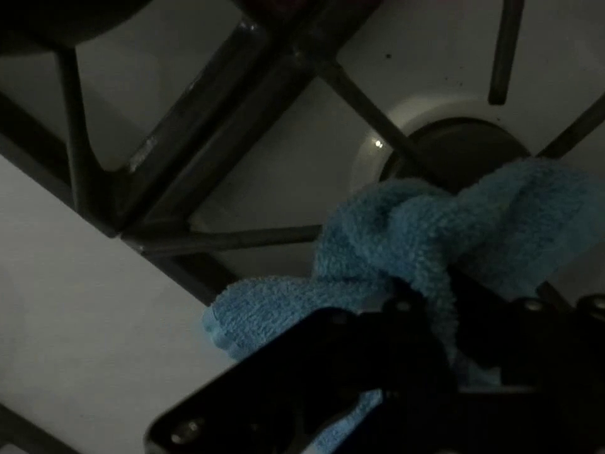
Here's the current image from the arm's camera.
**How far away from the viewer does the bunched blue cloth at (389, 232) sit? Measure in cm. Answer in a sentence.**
Its depth is about 15.4 cm.

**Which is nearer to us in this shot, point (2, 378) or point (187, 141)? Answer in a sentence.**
Point (187, 141) is in front.

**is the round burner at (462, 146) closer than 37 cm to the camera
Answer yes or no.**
Yes

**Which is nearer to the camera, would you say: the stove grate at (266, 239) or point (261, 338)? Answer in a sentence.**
Point (261, 338) is closer to the camera.

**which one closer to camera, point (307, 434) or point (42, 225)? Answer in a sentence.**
I'd say point (307, 434).

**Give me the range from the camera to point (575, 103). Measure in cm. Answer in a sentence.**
It's about 22.3 cm away.

